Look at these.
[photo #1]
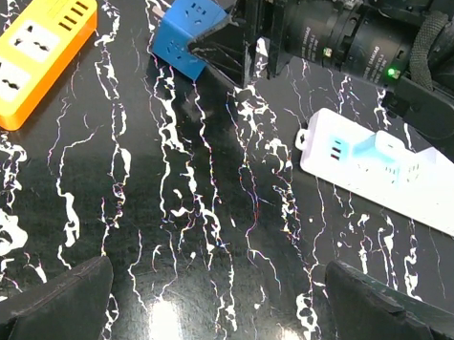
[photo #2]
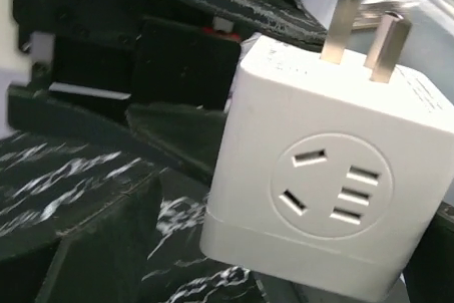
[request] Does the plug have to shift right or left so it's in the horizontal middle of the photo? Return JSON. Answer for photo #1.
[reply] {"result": "right"}
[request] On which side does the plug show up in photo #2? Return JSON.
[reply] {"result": "right"}
